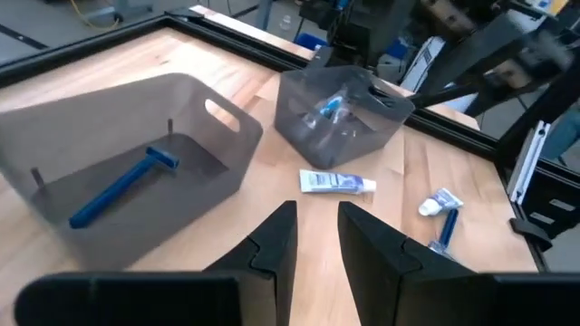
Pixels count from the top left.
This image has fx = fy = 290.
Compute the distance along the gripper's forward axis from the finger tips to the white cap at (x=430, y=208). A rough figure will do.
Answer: 25 cm
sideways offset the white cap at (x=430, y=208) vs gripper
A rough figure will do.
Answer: Right by 17 cm
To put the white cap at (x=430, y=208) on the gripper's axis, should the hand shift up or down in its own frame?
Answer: Down
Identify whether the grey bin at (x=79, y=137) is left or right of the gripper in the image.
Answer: Left
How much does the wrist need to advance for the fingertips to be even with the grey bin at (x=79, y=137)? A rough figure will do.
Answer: 18 cm
